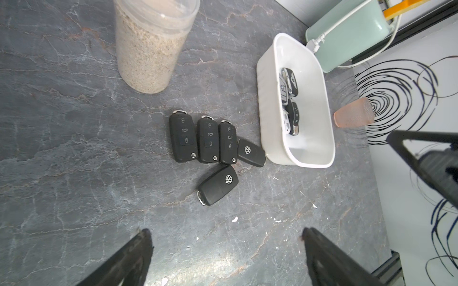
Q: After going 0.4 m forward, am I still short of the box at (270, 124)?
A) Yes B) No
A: B
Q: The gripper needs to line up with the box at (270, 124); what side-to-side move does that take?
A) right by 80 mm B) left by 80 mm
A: A
